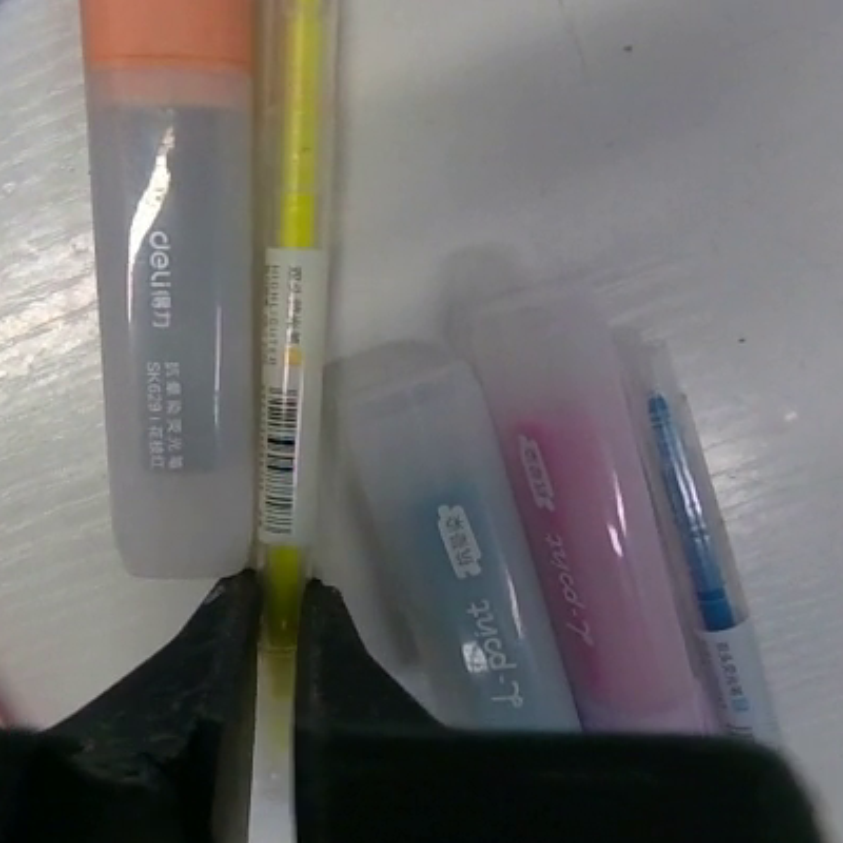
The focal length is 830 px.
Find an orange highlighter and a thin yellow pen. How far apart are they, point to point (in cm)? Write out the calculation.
Orange highlighter: at (167, 55), depth ≈ 11.1 cm
Thin yellow pen: at (283, 363), depth ≈ 13.4 cm
Offset in the image plane ≈ 4.1 cm
Depth offset = 13.4 - 11.1 = 2.3 cm
Distance = √(offset in the image plane² + depth offset²) = √(4.1² + 2.3²) = 4.7 cm
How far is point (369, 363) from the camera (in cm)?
14.0
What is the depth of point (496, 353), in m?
0.140
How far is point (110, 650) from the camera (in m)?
0.154
